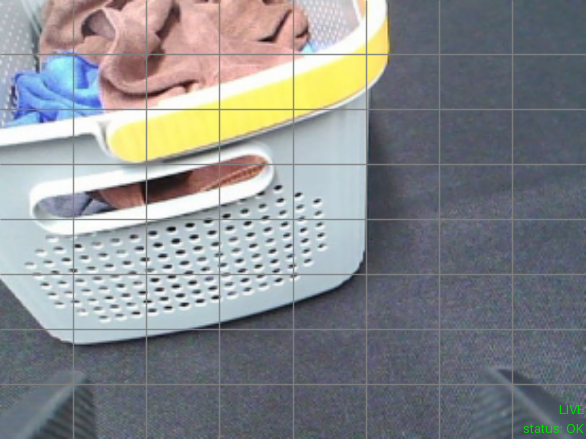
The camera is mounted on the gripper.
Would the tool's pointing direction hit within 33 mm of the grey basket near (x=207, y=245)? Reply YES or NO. NO.
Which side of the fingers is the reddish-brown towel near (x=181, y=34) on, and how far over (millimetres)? Left 74 mm.
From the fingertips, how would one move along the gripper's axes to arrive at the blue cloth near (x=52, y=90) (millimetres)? Left 168 mm, then up 13 mm, then forward 396 mm.
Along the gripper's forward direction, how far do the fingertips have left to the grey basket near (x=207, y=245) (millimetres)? Around 238 mm.
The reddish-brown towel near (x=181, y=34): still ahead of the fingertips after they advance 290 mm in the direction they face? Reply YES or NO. YES.
